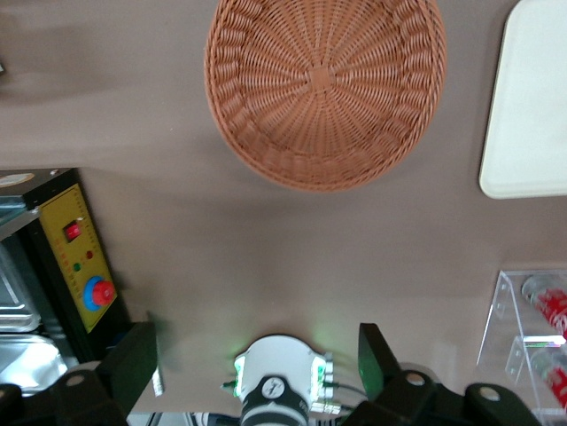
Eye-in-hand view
Prompt: Should the hand be moved left or right to match up with the round reddish-brown wicker basket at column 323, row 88?
Response: right

Prompt: My hand camera: how far up or down to the round reddish-brown wicker basket from my aim? Measure in cm. Roughly is fine. Write numbers in words.
Response: up seventeen centimetres

Prompt: Give me the range from the camera to the round reddish-brown wicker basket. Measure in cm. Roughly is fine. Write numbers in words.
Response: forty-seven centimetres

